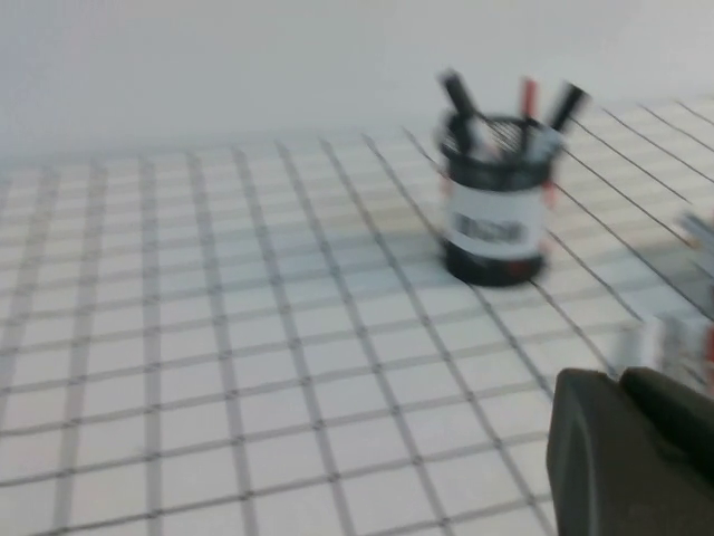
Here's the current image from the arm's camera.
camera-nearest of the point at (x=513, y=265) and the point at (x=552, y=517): the point at (x=552, y=517)
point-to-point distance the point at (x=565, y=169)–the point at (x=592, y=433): 62.5 cm
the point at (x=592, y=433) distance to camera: 9.1 cm
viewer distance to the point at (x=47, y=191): 68.2 cm
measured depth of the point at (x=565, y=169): 67.6 cm
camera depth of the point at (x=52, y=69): 68.0 cm
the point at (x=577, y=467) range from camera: 10.2 cm
